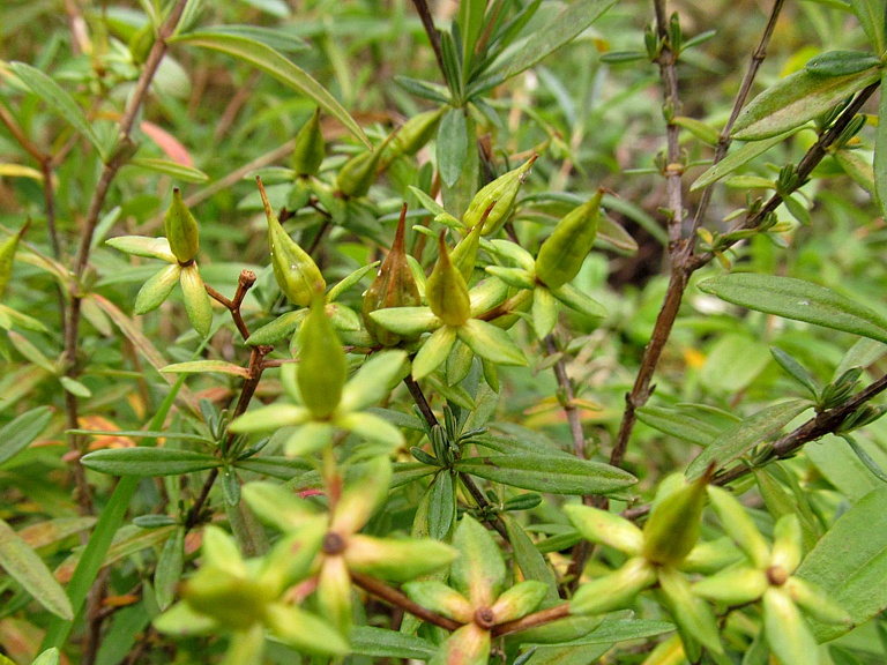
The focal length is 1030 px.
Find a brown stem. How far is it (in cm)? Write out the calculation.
Location: (567, 400)
Endpoints: (550, 335), (583, 457)
Apparent span = sqrt((583 - 550)^2 + (457 - 335)^2) = 126 px
True span ≈ 1.7 cm
Distance = focal length * true span / apparent span = 1030 * 1.7 / 126 = 13.9 cm
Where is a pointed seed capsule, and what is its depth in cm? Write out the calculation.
Location: (392, 288)
Endpoints: (380, 343), (405, 203)
Apparent span = sqrt((405 - 380)^2 + (343 - 203)^2) = 142 px
True span ≈ 1.3 cm
Distance = focal length * true span / apparent span = 1030 * 1.3 / 142 = 9.4 cm
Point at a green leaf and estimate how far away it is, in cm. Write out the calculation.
Location: (275, 69)
Endpoints: (178, 35), (372, 146)
Apparent span = sqrt((372 - 178)^2 + (146 - 35)^2) = 224 px
True span ≈ 2.8 cm
Distance = focal length * true span / apparent span = 1030 * 2.8 / 224 = 12.9 cm
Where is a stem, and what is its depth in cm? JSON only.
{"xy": [401, 600], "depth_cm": 8.5}
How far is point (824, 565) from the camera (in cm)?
10.8
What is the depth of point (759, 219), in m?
0.11
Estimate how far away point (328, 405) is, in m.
0.08
